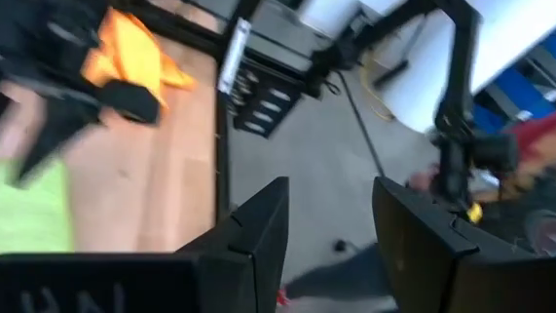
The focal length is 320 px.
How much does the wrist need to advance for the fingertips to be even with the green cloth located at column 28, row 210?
It's 7.5 inches.
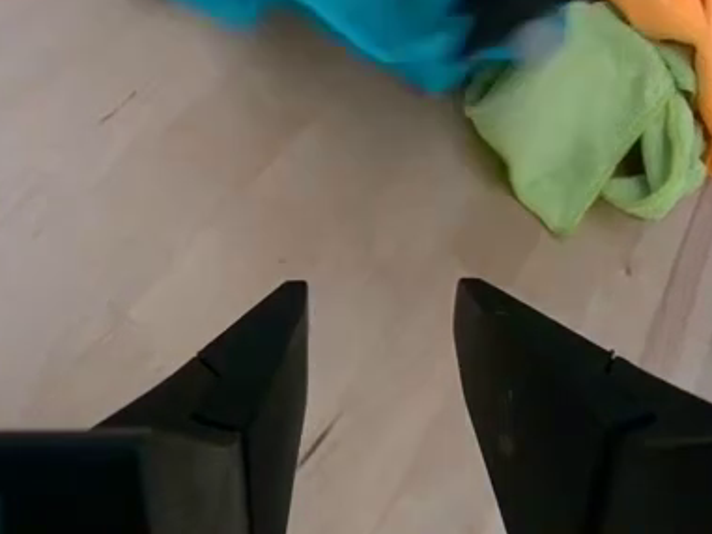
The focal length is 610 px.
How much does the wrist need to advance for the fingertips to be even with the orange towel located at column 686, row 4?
It's 13.4 inches.
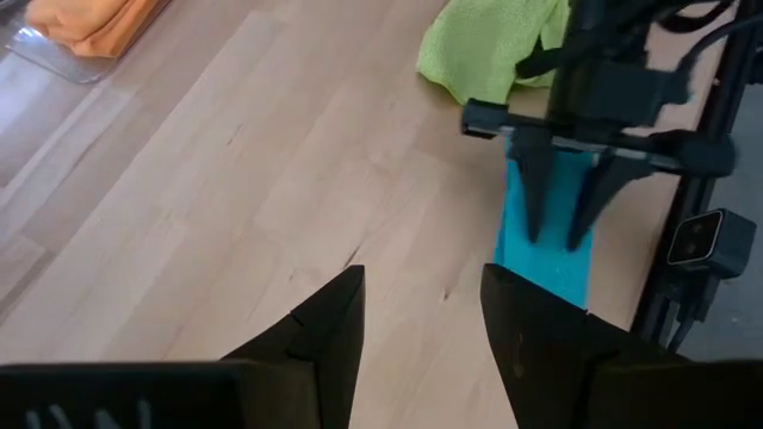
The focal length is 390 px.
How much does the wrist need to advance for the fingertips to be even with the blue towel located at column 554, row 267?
It's 6.9 inches.
